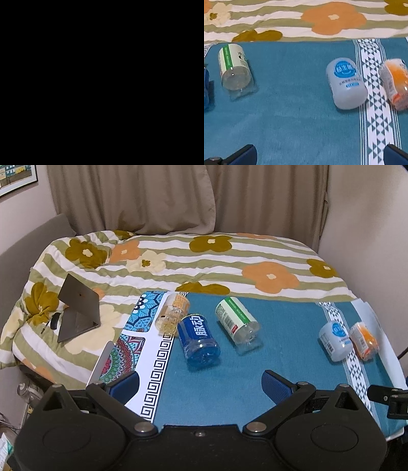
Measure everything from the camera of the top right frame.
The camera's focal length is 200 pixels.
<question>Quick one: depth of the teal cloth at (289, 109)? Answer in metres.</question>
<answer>Around 0.359 metres.</answer>
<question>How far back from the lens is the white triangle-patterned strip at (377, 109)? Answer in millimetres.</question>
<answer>Roughly 341 millimetres from the viewpoint.</answer>
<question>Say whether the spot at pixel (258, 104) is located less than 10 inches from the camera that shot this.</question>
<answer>no</answer>
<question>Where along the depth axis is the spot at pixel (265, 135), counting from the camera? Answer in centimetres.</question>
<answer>Somewhere near 32.9 centimetres.</answer>
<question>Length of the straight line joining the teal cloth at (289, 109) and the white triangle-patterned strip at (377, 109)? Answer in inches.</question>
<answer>About 6.3 inches apart.</answer>
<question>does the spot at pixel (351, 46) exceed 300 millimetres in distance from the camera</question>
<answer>yes</answer>
